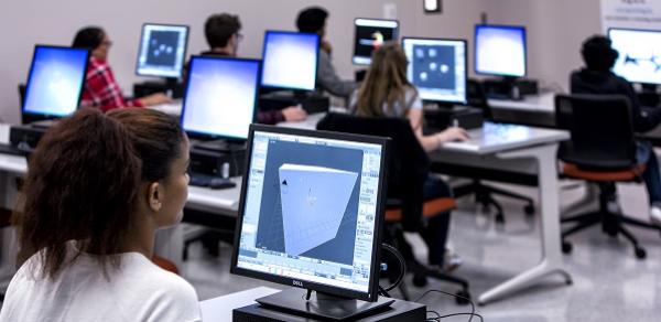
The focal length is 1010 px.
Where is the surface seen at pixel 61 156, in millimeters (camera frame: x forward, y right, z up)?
(1616, -430, 8)

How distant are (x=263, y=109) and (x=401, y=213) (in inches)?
89.4

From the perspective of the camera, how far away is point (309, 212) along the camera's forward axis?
2197 millimetres

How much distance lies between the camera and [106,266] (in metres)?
1.67

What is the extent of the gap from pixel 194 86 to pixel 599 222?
2.91 metres

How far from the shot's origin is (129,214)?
1.66 meters

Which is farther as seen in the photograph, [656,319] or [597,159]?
[597,159]

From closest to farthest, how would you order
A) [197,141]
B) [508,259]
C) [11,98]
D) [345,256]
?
[345,256]
[197,141]
[508,259]
[11,98]

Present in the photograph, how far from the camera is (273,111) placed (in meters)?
5.75

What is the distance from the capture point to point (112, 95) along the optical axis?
537 centimetres

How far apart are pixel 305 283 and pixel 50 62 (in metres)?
3.05

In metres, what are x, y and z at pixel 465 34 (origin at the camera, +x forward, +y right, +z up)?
(9.81, 1.31, 1.22)

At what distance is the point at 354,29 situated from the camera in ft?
27.7

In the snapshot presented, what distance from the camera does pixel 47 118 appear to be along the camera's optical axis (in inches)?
202

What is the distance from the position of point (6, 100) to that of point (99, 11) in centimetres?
100

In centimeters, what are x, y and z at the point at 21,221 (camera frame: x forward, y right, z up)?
(166, -51, -10)

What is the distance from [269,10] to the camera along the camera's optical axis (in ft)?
27.5

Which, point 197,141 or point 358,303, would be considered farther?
point 197,141

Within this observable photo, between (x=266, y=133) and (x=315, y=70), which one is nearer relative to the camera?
(x=266, y=133)

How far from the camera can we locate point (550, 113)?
22.7 ft

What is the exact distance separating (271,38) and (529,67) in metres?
4.05

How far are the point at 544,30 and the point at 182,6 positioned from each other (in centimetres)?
372

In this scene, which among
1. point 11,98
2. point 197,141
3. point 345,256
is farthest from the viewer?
point 11,98
